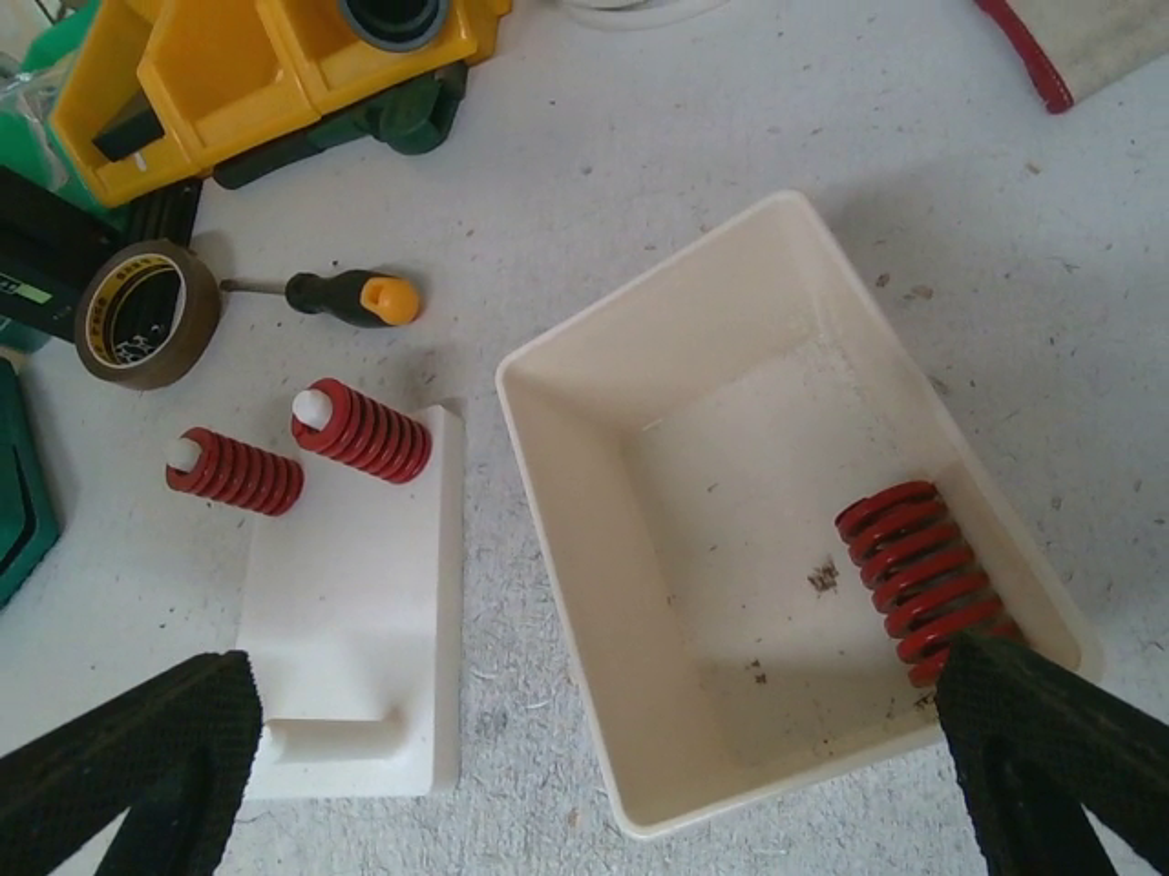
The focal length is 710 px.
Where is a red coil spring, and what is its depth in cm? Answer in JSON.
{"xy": [368, 437], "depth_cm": 28.1}
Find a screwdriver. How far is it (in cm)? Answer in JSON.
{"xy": [368, 300], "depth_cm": 34.7}
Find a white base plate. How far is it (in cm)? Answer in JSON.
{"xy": [351, 621], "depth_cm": 29.9}
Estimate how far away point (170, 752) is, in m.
0.076
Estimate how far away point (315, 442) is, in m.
0.273
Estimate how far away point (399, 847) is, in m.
0.267
